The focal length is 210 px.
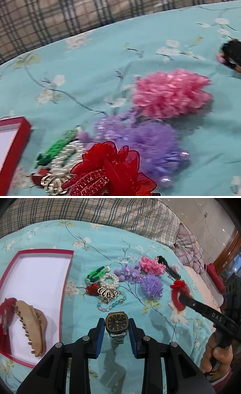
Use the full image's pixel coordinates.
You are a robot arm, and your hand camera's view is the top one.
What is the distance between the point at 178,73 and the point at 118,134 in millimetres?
104

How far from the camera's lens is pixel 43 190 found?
0.266 meters

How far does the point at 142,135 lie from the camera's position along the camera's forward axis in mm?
213

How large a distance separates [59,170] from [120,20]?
37.2 cm

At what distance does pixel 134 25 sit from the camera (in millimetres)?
439

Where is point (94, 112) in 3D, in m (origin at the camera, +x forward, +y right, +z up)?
(0.331, -0.041, -0.022)

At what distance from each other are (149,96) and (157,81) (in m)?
0.023

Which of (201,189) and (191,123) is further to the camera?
(191,123)

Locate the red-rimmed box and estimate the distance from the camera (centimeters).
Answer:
(19, 133), 33.1 centimeters

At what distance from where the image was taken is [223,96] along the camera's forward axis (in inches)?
9.55

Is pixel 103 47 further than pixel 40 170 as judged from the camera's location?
Yes

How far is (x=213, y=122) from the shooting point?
216 millimetres

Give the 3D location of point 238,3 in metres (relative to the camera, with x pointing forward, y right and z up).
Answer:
(0.393, 0.255, 0.228)

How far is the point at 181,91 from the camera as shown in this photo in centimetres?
21.5

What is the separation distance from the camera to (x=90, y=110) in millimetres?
337

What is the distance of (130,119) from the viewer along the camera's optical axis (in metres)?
0.262

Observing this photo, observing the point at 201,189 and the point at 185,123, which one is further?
the point at 185,123

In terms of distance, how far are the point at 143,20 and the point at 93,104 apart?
0.229 m
